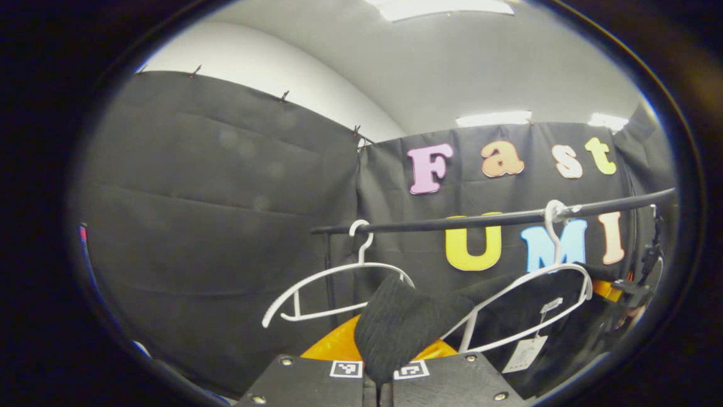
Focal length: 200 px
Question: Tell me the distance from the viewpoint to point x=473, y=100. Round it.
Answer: Around 231 cm

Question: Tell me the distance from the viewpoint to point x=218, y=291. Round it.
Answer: Around 56 cm

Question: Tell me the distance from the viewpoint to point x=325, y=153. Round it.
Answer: Around 129 cm

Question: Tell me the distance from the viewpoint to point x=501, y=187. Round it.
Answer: Around 78 cm

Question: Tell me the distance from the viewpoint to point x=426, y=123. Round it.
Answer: Around 328 cm

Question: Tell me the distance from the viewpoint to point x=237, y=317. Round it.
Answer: Around 57 cm

